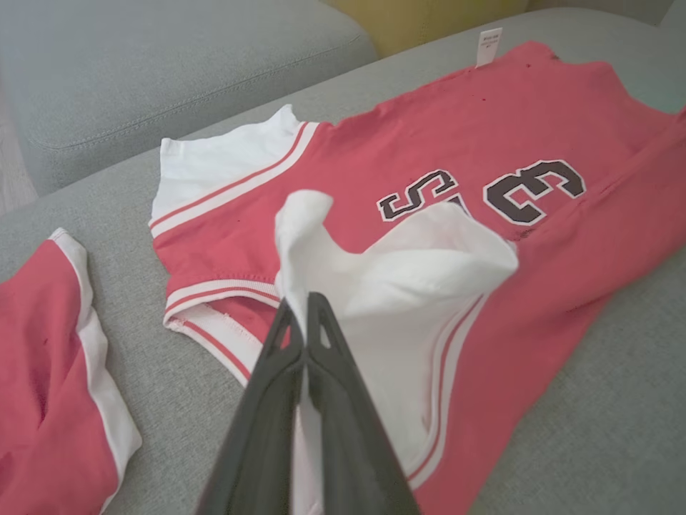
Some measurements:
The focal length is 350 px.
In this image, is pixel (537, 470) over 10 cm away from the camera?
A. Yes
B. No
A.
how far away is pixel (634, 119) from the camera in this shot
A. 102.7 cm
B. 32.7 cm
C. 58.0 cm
B.
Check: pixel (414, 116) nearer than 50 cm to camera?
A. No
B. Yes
B.
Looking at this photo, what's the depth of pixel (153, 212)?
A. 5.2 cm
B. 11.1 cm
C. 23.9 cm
C.
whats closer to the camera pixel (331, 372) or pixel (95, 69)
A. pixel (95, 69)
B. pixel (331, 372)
B.
